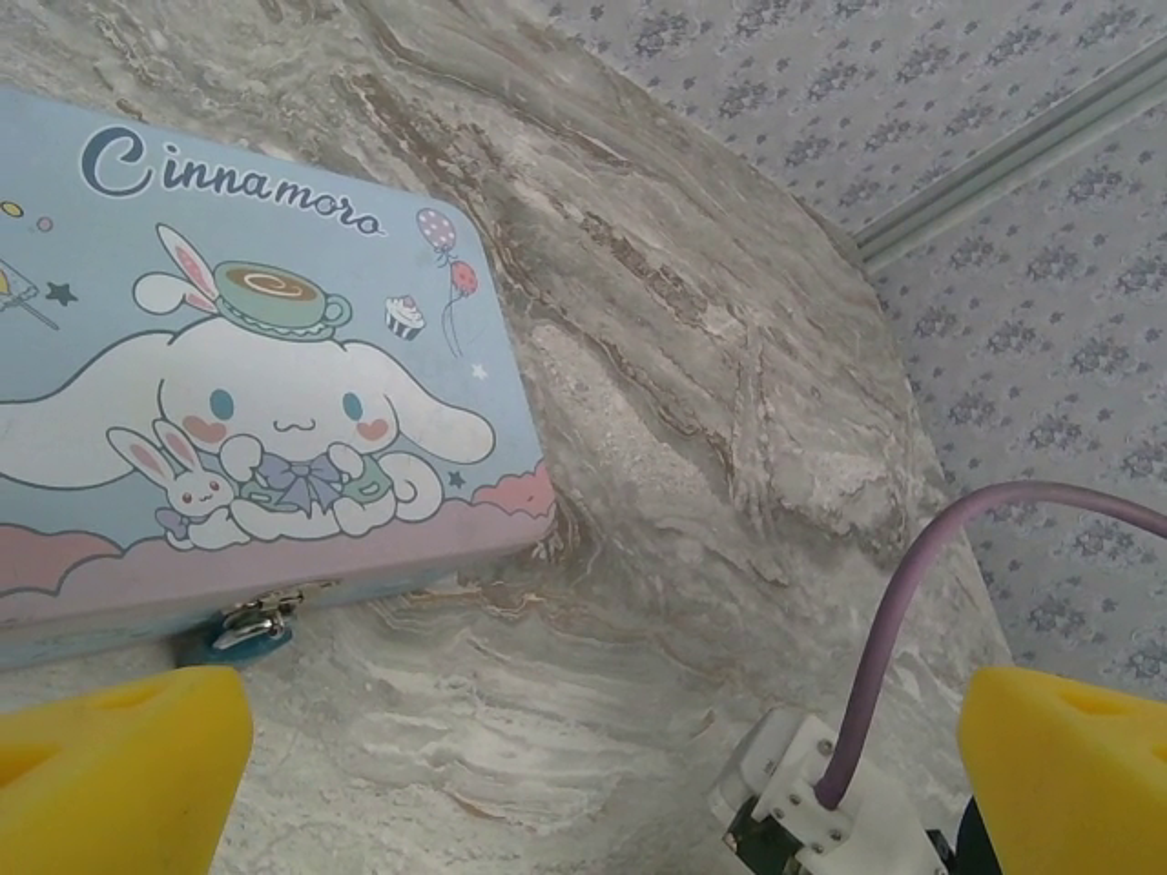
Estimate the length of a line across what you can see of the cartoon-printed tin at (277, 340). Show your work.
Physical span ≈ 13.9 cm
Endpoints: (277, 161), (277, 638)
Span in pixels = 638 - 161 = 477 px
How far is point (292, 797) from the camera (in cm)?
21.8
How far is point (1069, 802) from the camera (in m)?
0.074
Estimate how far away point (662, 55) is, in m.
0.620
